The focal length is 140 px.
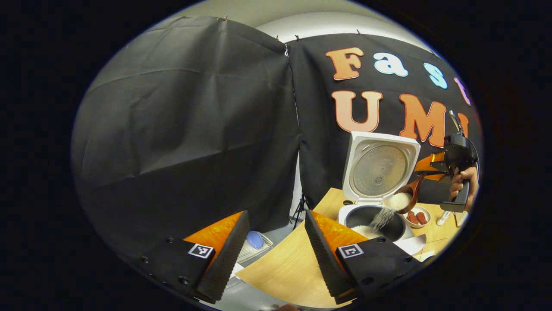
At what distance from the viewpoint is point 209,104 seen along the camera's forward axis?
1.551 ft

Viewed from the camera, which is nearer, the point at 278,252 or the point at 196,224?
the point at 278,252

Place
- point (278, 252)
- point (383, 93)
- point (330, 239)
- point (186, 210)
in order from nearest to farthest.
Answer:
point (330, 239) < point (278, 252) < point (186, 210) < point (383, 93)

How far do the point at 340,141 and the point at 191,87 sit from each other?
924mm

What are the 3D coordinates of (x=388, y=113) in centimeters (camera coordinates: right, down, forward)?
(64.8, -29.3, 56.5)

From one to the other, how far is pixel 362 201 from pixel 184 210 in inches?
27.58

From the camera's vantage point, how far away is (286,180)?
109.1cm

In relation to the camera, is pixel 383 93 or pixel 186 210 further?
pixel 383 93

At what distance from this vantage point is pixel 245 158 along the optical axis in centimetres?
69.3

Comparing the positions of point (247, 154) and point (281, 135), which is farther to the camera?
point (281, 135)

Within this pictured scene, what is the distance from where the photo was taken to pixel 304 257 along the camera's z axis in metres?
0.318

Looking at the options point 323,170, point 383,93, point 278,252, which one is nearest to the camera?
point 278,252

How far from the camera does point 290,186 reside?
1179 mm

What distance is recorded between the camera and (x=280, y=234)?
1238 mm

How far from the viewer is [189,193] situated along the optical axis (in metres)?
0.465

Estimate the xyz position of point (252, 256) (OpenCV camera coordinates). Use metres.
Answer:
(-0.207, 0.942, 0.866)

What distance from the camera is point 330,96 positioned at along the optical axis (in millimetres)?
839

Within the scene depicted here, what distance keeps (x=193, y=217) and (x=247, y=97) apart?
2.305 feet

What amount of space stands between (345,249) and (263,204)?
36.11 inches

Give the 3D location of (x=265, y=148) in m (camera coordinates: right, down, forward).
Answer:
(-0.069, -0.064, 0.804)

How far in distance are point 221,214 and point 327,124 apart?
945 mm

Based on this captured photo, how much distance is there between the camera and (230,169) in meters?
0.624

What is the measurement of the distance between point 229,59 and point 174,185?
2.291ft
